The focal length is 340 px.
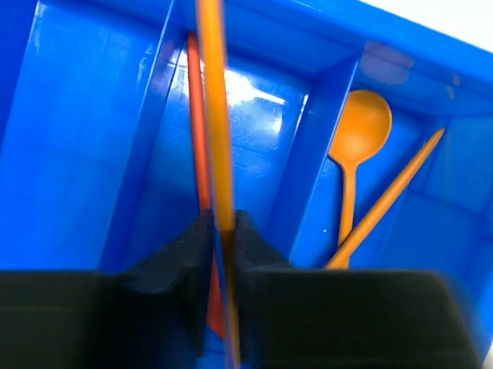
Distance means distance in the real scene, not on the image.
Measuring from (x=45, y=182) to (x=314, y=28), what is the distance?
0.168m

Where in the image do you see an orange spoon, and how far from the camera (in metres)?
[358, 132], 0.200 metres

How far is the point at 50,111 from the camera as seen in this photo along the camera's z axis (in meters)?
0.190

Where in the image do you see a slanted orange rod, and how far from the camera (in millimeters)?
(396, 187), 205 millimeters

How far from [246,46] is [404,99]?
3.58 inches

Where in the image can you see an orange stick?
(210, 72)

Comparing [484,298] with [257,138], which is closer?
[484,298]

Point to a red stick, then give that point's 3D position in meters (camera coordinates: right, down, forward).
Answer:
(193, 115), at (-0.031, -0.040, 0.195)

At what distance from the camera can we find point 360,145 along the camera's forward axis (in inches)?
8.01

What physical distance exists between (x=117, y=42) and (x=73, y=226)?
0.111 metres

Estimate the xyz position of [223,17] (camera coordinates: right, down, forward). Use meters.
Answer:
(-0.010, -0.074, 0.149)

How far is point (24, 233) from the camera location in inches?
7.81

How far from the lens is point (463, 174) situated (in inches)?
7.03

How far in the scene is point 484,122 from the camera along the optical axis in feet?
0.567

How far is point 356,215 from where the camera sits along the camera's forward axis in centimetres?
21.9

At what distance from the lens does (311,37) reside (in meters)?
0.142

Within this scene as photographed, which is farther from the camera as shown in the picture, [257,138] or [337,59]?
[257,138]

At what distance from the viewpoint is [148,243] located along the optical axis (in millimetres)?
101

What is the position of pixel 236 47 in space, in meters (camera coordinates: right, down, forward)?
(-0.005, -0.075, 0.185)

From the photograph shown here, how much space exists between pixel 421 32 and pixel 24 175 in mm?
212
